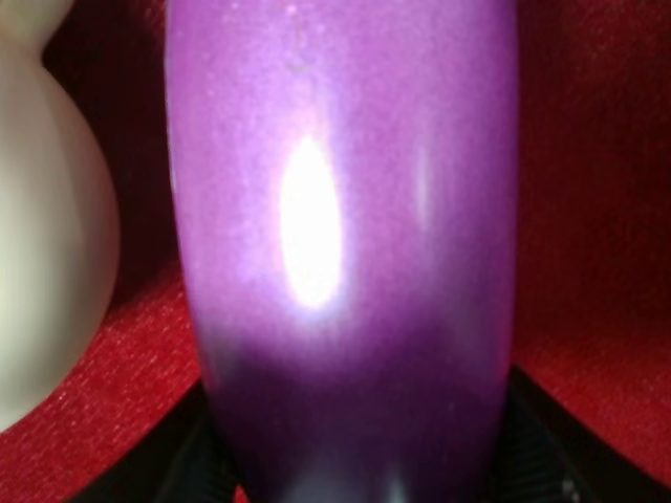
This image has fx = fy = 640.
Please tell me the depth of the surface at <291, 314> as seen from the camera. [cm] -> 7.7 centimeters
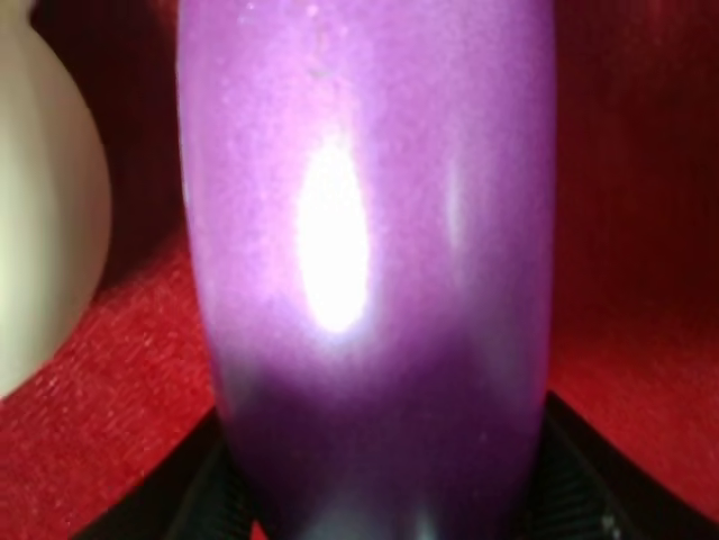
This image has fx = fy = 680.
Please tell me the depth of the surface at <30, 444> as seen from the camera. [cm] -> 18.4 centimeters
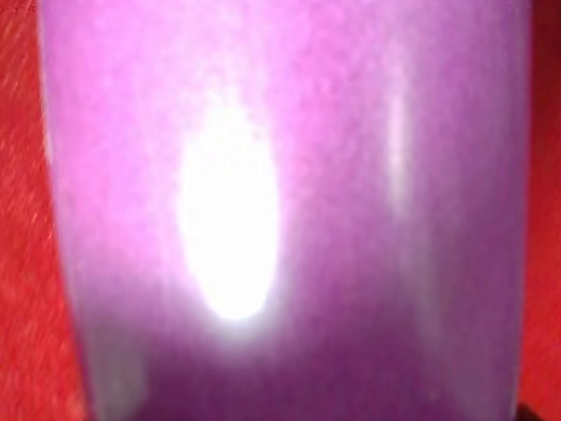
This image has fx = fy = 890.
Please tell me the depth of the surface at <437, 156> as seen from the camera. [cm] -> 7.5 centimeters
